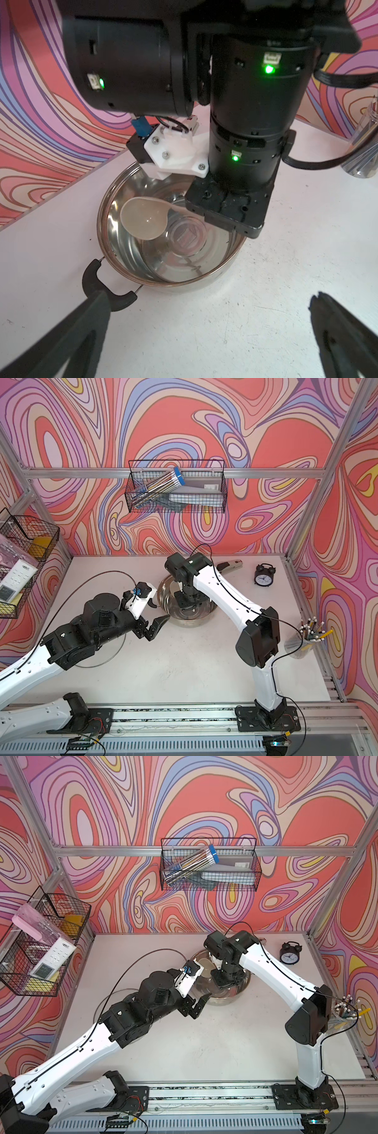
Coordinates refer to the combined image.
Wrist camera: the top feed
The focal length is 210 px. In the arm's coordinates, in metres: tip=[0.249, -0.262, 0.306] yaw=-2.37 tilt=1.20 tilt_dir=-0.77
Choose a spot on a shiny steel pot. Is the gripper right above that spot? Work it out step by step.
Shiny steel pot: pixel (132, 258)
Spot straight below the gripper: (222, 363)
Offset right in the image ~ -0.151 m
Offset up in the image ~ 0.132 m
Image right, in the arm's axes = (cos(yaw), sin(yaw)) = (cos(-2.37), sin(-2.37)) = (-0.717, -0.697)
Image up, in the arm's axes = (-sin(yaw), cos(yaw)) = (0.697, -0.717)
Move = offset right * image right + offset up * image up = -0.151 * (-0.717, -0.697) + 0.132 * (0.697, -0.717) = (0.200, 0.011) m
Goal = tip + move = (0.249, -0.262) + (0.200, 0.011) = (0.449, -0.251) m
Distance to move = sqrt(0.200**2 + 0.011**2) = 0.200 m
Lined up (within 0.02 m)? 0.200 >= 0.02, so no
